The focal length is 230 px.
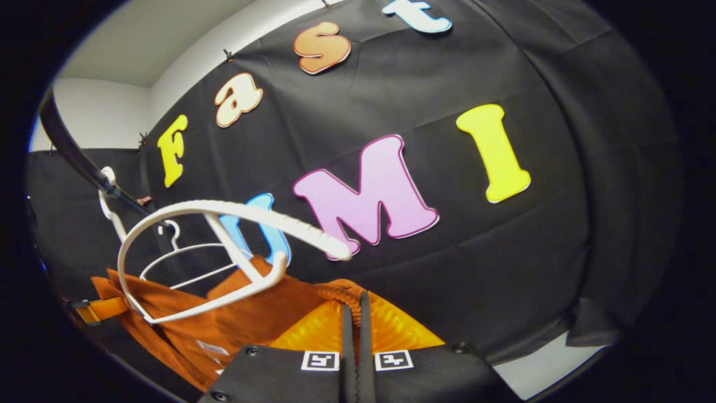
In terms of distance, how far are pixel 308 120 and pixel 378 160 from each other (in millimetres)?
260

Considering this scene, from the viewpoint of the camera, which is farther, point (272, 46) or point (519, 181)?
point (272, 46)

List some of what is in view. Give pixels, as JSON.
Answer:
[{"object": "hanger", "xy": [215, 257]}]

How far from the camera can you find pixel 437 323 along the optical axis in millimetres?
559

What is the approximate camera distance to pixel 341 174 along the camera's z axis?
0.59 m

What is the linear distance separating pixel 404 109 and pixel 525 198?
17.71 inches

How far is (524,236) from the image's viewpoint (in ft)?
1.65

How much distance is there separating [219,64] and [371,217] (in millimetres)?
1023

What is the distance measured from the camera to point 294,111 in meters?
0.62

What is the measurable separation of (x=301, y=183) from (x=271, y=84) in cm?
42.6

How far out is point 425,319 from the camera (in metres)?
0.56

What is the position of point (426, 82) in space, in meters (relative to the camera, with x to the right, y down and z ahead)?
(0.201, -0.389, 0.534)

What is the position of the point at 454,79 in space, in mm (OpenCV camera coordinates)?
(286, -399, 514)

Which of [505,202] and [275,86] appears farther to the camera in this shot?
[275,86]

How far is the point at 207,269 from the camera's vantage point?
2.368ft

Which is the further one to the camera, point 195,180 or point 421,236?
point 195,180

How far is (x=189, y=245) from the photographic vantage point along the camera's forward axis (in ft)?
2.44

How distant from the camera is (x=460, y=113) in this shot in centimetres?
52.1
